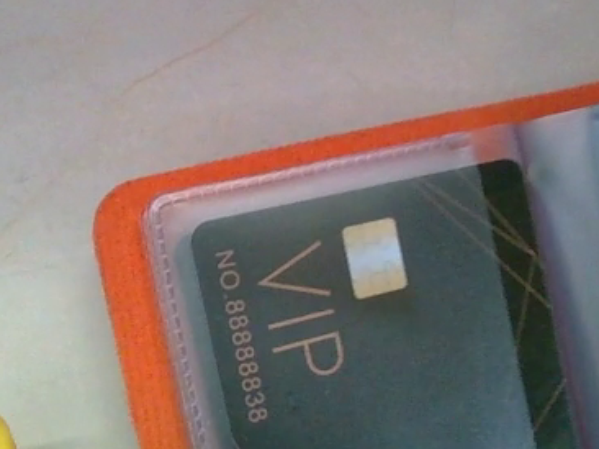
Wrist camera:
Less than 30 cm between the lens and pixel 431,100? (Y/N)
Y
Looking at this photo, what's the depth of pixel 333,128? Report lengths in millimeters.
114 mm
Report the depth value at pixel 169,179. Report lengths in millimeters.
103 mm
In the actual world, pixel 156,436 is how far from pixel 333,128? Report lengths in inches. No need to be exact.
2 in
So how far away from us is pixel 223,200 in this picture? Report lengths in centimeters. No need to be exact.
10 cm
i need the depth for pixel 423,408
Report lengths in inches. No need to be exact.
4 in
